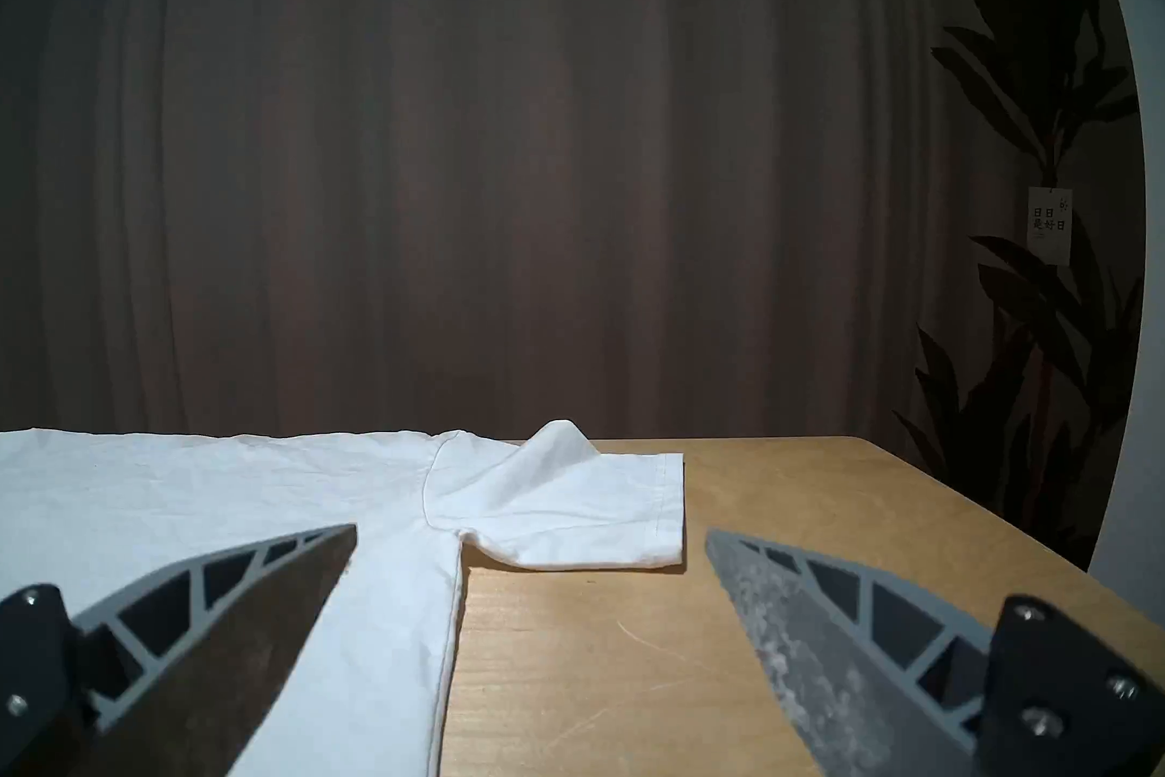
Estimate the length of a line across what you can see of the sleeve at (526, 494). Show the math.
Physical span ≈ 17.6 cm
Edges: (423, 496), (682, 493)
Span in pixels = √((682 - 423)² + (496 - 493)²) = 259 px
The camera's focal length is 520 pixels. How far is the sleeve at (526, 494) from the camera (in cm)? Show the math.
Distance from the camera = focal length × physical span / span in pixels = 520 × 17.6 / 259 = 35.3 cm
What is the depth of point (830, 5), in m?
0.868
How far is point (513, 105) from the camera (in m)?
0.948
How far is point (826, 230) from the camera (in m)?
0.960
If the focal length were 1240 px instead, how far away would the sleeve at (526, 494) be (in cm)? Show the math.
Distance from the camera = focal length × physical span / span in pixels = 1240 × 17.6 / 259 = 84.3 cm
